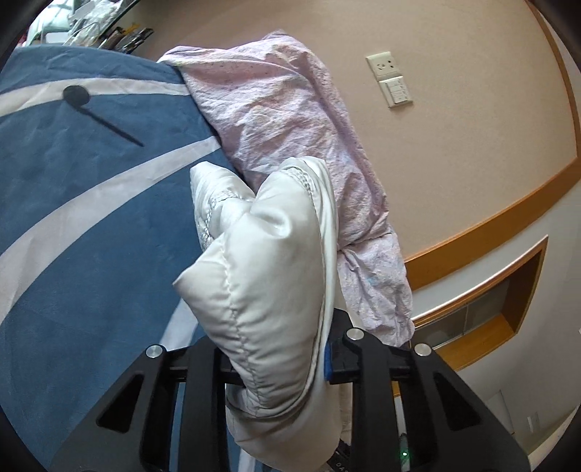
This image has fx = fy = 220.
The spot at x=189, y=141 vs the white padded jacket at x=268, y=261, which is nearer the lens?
the white padded jacket at x=268, y=261
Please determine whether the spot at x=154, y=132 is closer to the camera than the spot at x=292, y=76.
yes
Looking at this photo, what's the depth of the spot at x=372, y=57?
456 millimetres
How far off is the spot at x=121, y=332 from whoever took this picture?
117 millimetres
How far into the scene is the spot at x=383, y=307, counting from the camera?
656 millimetres
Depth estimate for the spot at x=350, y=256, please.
612 millimetres
